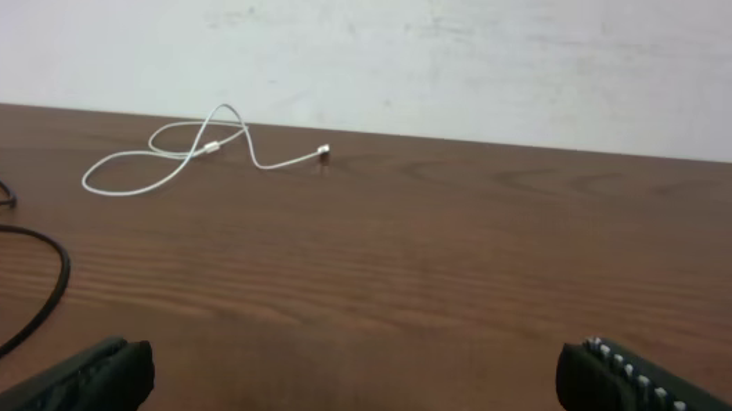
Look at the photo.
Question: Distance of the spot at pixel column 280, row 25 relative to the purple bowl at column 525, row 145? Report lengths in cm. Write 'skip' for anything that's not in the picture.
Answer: skip

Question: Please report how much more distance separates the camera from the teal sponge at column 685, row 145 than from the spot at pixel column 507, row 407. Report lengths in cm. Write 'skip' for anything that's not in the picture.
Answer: skip

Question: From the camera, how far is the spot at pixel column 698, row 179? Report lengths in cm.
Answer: About 57.7 cm.

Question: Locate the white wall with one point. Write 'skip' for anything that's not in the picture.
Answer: column 467, row 39

